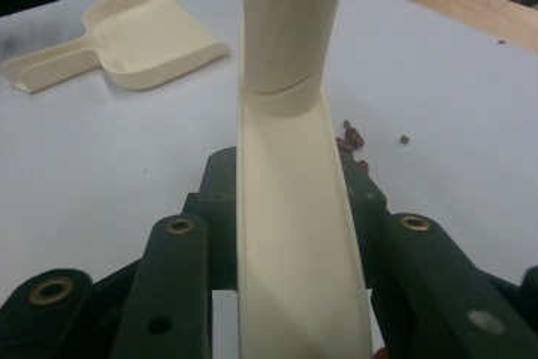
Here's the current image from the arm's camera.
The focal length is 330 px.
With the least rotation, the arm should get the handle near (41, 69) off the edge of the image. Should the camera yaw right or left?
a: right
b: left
a
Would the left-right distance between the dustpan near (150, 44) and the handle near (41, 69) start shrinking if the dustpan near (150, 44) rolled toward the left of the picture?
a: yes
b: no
a
